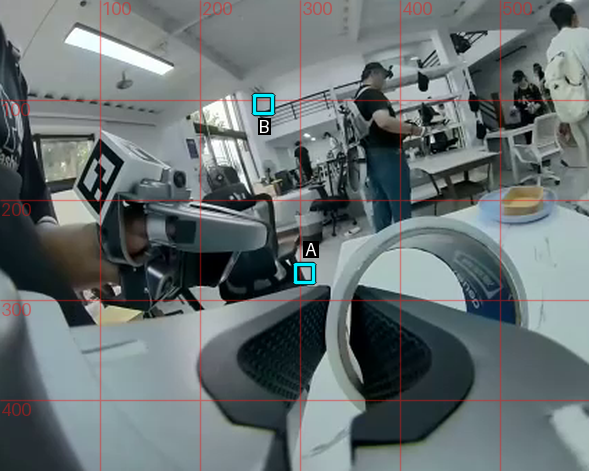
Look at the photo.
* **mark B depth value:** 4.47 m.
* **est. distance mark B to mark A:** 4.19 m.
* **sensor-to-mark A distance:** 2.32 m.
